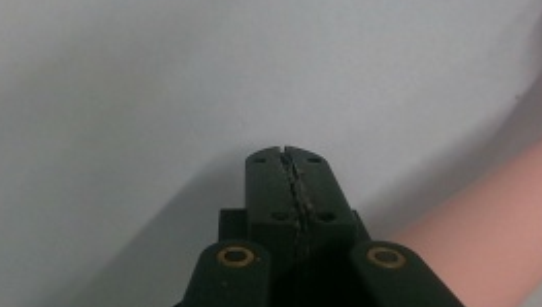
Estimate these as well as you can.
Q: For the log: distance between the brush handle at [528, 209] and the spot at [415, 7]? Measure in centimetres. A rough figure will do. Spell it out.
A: seven centimetres
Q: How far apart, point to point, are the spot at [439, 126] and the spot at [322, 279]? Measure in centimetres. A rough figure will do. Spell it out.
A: seven centimetres
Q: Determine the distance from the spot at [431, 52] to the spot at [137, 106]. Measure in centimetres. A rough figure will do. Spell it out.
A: nine centimetres
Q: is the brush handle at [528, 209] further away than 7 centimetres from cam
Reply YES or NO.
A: YES
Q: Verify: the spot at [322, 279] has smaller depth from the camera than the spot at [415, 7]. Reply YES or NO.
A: YES
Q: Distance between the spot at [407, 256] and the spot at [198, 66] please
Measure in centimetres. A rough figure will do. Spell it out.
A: eight centimetres
